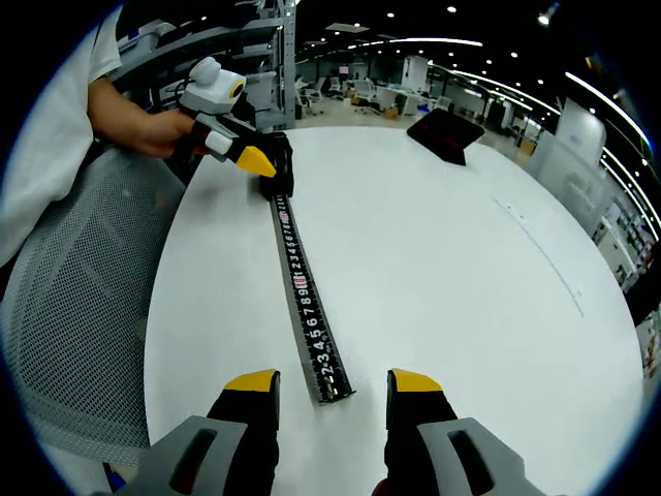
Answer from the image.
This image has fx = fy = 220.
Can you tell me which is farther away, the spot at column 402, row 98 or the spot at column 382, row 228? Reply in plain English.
That would be the spot at column 402, row 98.
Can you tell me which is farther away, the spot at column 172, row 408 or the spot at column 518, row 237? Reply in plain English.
That would be the spot at column 518, row 237.
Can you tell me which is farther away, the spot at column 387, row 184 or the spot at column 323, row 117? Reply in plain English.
That would be the spot at column 323, row 117.
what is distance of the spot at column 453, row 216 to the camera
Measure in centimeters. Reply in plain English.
I'd say 29.4 centimeters.
